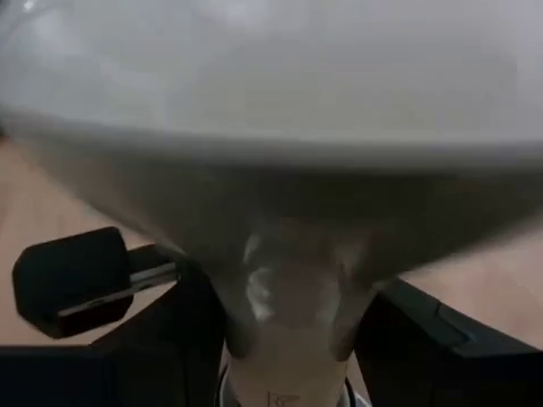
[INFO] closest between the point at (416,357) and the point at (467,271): the point at (416,357)
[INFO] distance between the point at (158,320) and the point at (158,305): 0.7 centimeters
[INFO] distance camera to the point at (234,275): 7.4 centimeters
